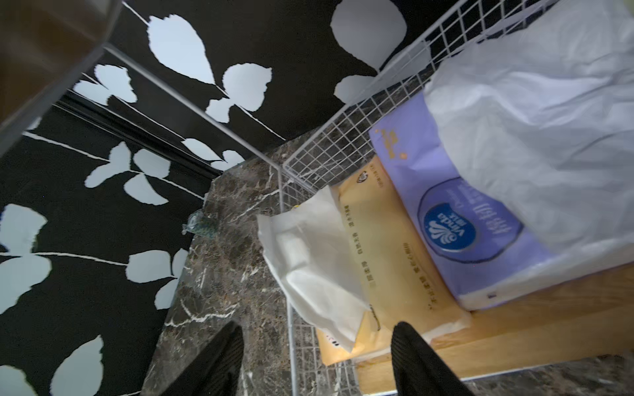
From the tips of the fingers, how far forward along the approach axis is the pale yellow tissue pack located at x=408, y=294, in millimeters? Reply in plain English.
In the pointing direction, the distance still to close between the jaws and the pale yellow tissue pack located at x=408, y=294 is 32 millimeters.
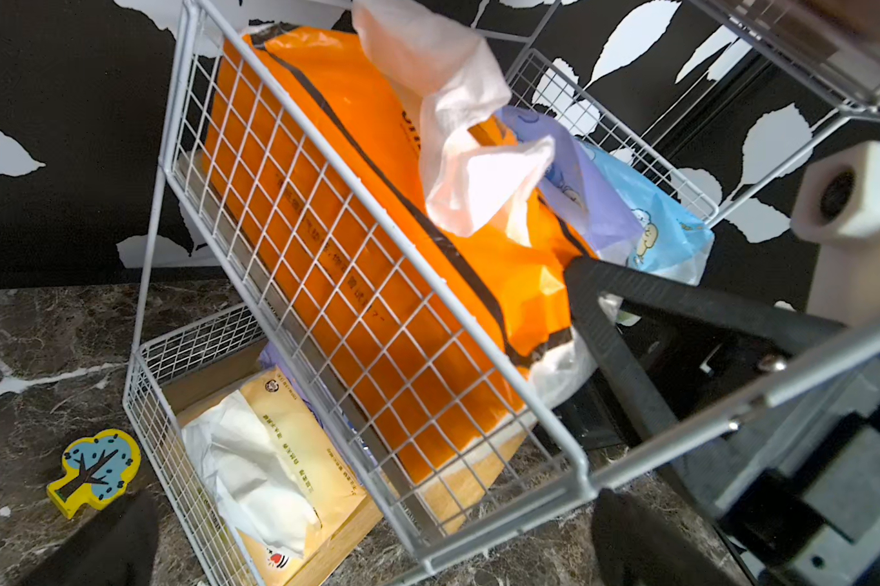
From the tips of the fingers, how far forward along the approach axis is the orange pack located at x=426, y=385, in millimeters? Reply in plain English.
In the pointing direction, the distance still to close between the jaws and the orange pack located at x=426, y=385 is 59 millimeters.
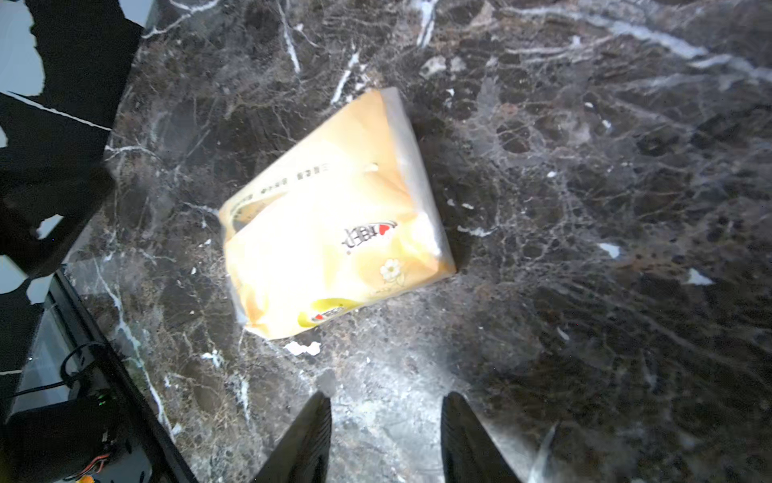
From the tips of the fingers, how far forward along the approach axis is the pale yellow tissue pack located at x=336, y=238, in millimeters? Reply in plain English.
In the pointing direction, the distance still to close between the jaws and the pale yellow tissue pack located at x=336, y=238 is 48 millimeters.
